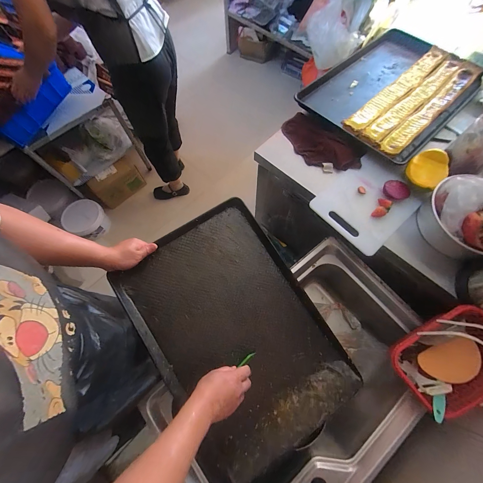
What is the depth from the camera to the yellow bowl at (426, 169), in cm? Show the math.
Opposite edges: (404, 169), (448, 169)
True size parallel to the image plane ≈ 11.7 cm
Size in pixels = 448 - 404 = 44 px
Focal length ≈ 230 px
Depth = focal length · true size / size in pixels = 230 · 11.7 / 44 = 61.2 cm
